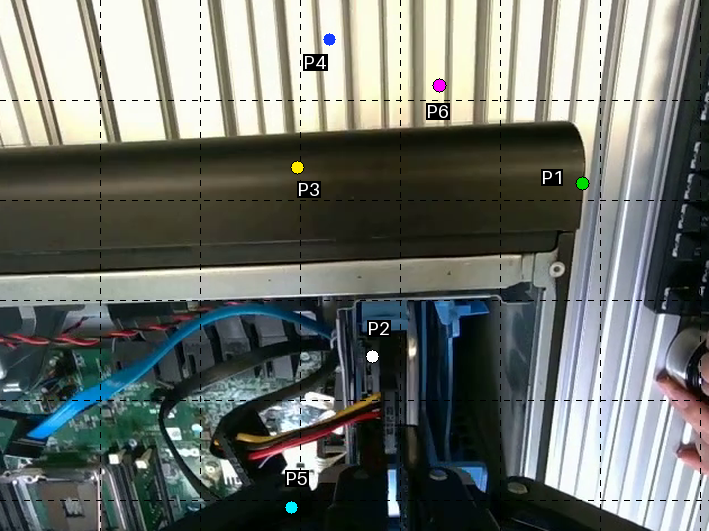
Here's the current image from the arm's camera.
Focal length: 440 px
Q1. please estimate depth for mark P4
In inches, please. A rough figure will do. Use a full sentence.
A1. The distance between the lens and mark P4 is 11 inches.

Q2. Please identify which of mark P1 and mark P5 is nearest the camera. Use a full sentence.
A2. In the comparison between mark P1 and mark P5, the closer to the camera is mark P5.

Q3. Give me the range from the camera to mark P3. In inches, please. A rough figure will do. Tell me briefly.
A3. The depth of mark P3 is 5 inches.

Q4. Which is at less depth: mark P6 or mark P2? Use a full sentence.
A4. Depth-wise, of mark P6 and mark P2, the nearer is mark P2.

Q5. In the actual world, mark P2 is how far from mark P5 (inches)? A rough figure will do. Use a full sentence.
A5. In the real scene, mark P2 and mark P5 are separated by 3 inches, point to point.

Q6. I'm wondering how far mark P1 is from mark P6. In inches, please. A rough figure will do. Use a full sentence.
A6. The vector from mark P6 to mark P1 has a length of 7 inches.

